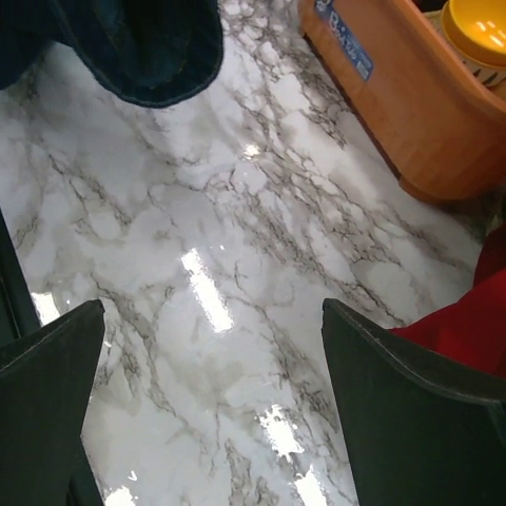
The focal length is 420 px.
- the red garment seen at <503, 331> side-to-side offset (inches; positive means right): 4.8
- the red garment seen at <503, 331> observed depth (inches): 6.7
